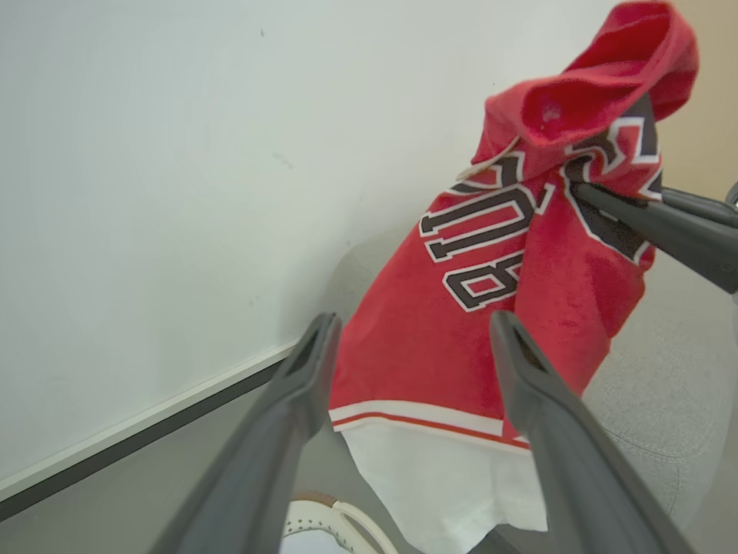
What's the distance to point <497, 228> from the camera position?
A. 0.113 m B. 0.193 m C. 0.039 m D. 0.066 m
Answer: B.
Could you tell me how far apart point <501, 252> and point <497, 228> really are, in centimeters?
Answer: 1.3 cm
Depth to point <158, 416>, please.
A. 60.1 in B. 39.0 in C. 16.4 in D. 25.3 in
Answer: D.
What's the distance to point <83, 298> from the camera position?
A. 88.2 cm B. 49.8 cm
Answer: B.
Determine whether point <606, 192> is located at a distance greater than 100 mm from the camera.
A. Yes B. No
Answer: A.
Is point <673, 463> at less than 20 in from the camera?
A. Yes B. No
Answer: A.
